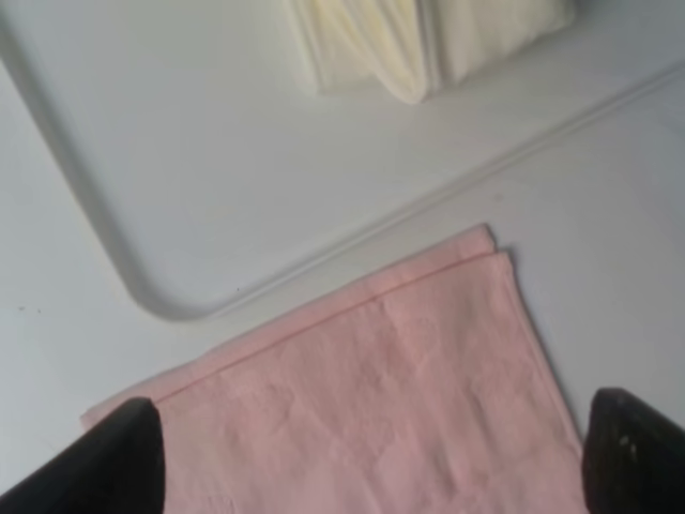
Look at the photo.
The range from the camera to the point at (313, 302) is 14 inches.
The range from the camera to the point at (415, 87) is 14 inches.
The range from the camera to the point at (529, 349) is 15 inches.
